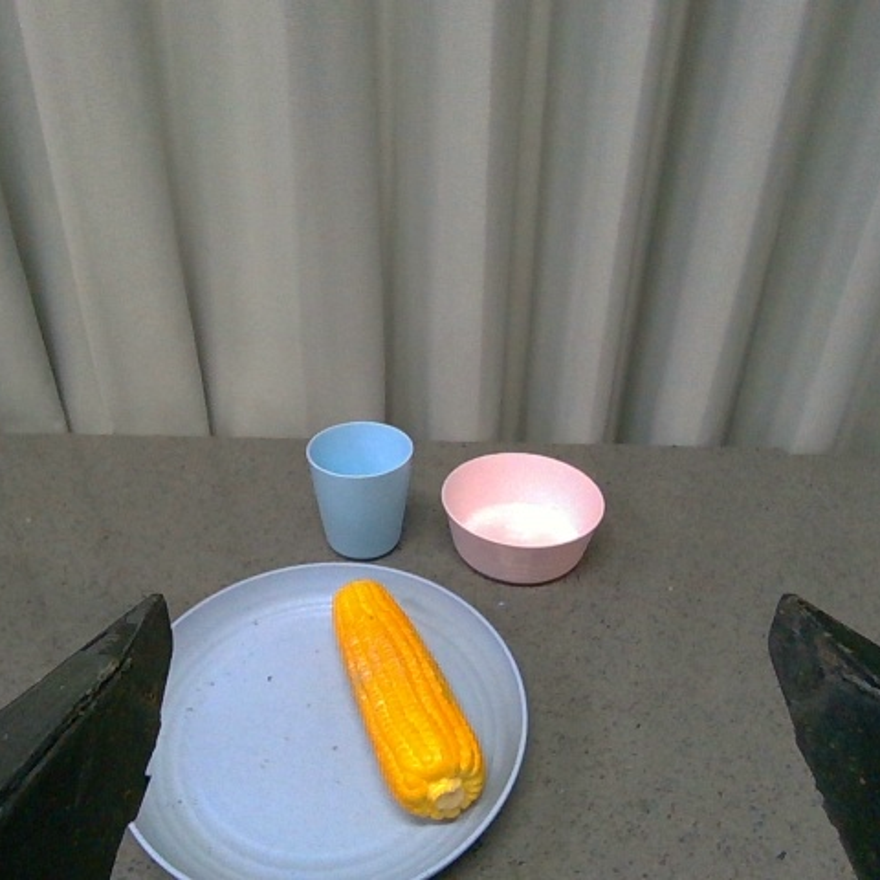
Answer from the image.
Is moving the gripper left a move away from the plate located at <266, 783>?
No.
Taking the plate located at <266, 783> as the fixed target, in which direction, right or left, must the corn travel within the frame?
left
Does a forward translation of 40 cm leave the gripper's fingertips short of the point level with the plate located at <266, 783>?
No.
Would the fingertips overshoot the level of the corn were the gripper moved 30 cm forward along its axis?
Yes.
